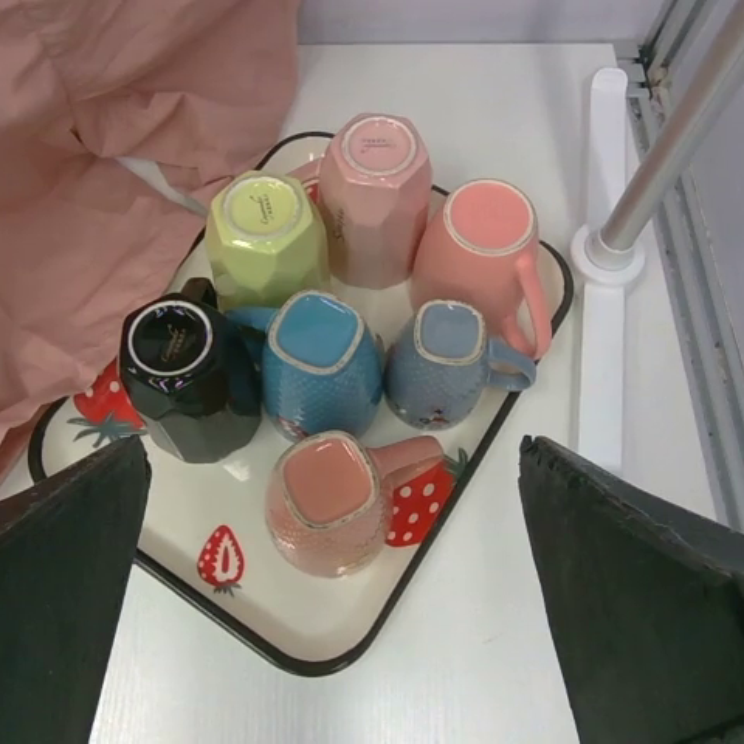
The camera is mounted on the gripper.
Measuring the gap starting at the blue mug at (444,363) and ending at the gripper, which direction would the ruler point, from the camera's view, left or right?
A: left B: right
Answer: A: left
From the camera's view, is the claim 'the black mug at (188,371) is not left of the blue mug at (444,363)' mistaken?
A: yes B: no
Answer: A: yes
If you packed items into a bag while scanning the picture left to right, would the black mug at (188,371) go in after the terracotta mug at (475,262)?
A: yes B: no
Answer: B: no
